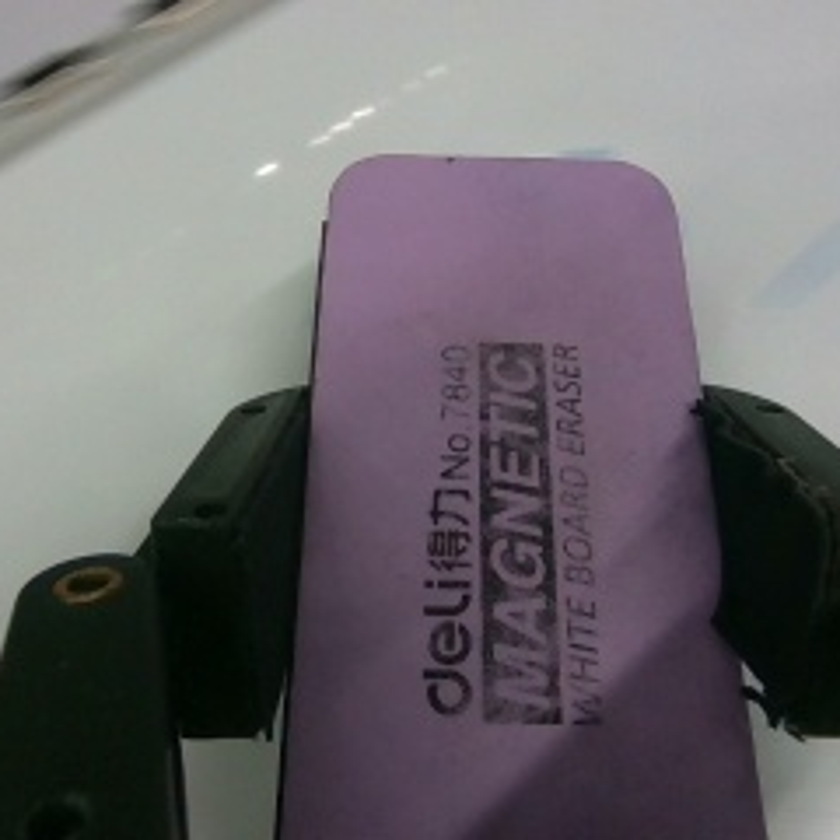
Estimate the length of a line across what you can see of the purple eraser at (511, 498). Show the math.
Actual size ≈ 4.4 cm
Opposite edges: (309, 498), (708, 498)
Size in pixels = 708 - 309 = 399 px
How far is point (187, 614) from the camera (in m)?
0.069
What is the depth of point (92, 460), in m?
0.129
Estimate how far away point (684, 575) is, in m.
0.081
